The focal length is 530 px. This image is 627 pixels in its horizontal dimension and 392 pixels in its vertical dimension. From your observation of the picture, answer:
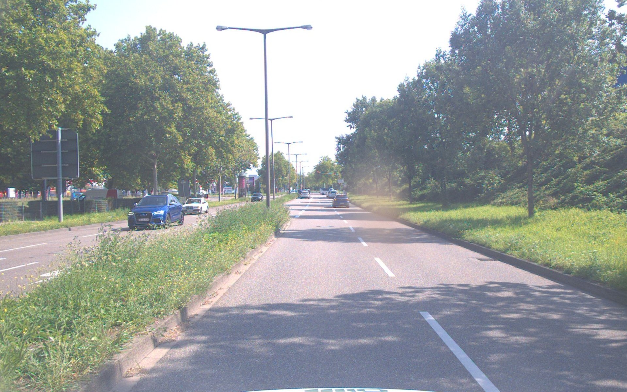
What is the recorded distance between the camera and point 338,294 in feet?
26.5

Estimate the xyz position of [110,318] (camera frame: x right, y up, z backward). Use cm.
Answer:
(-211, -122, -534)

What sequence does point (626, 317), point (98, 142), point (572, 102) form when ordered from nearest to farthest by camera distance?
point (626, 317) < point (572, 102) < point (98, 142)

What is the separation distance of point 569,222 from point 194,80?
35.0 m

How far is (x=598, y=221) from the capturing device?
16584 mm

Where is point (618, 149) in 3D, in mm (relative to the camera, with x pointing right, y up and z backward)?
(14242, 1939, -25007)

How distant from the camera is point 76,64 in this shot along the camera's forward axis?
2145cm

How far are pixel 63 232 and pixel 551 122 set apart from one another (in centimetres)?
2144

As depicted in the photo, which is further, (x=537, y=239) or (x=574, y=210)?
(x=574, y=210)

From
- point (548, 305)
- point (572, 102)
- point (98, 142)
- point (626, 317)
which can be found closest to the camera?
point (626, 317)

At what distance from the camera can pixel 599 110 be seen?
2043 centimetres

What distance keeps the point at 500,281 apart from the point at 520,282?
36 cm

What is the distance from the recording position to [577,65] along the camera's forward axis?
734 inches

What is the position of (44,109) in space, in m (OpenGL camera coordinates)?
(-12.73, 3.68, -24.45)

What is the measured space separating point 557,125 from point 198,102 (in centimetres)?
3280

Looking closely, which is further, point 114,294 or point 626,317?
point 626,317

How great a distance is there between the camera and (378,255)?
42.9 ft

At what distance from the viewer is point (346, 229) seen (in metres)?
22.6

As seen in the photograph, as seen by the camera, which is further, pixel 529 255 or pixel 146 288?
pixel 529 255

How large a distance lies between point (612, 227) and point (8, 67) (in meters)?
23.7

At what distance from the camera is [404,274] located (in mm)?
9947

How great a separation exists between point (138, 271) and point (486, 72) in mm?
16425

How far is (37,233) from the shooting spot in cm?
2334
